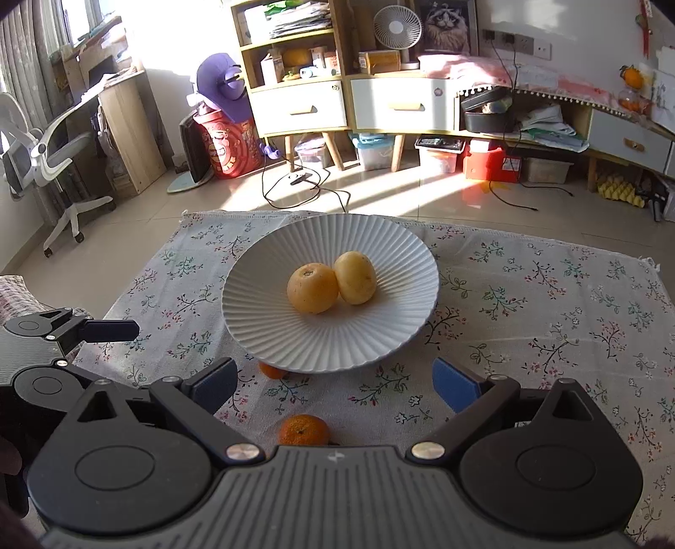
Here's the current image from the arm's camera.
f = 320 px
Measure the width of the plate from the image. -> 20.5cm.
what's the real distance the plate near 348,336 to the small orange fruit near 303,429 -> 9.5cm.
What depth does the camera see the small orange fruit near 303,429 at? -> 21.0cm.
